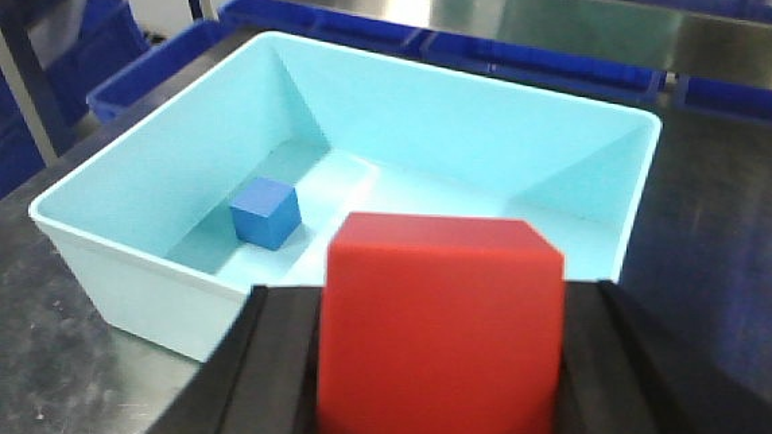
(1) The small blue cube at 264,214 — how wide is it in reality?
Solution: ~5.6 cm
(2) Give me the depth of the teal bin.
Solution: ~46.8 cm
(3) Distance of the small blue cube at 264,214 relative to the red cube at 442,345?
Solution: ~38.9 cm
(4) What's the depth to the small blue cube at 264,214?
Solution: ~46.6 cm
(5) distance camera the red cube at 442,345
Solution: ~9.5 cm
